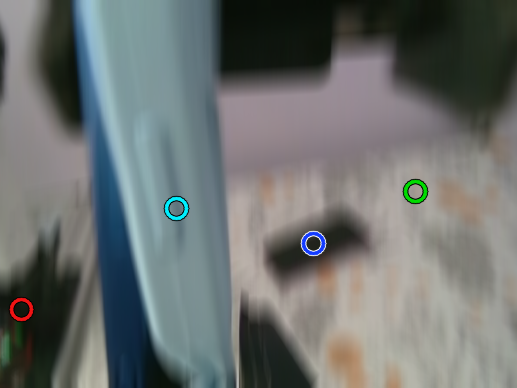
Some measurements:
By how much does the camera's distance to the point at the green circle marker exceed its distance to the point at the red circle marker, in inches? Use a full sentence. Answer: Relative to the point at the red circle marker, the point at the green circle marker is further back by 8.3 inches.
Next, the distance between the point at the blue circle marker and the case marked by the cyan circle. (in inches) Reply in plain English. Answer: Straight-line distance, the point at the blue circle marker to the case marked by the cyan circle: 20.0 inches.
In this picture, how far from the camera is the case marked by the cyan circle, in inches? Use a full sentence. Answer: The image puts the case marked by the cyan circle at a depth of 2.2 inches.
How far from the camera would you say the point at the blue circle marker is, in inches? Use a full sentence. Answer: Looking through the camera, the point at the blue circle marker is about 21.7 inches away.
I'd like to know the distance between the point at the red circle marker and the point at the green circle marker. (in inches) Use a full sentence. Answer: The segment joining the point at the red circle marker and the point at the green circle marker has a length of 23.2 inches.
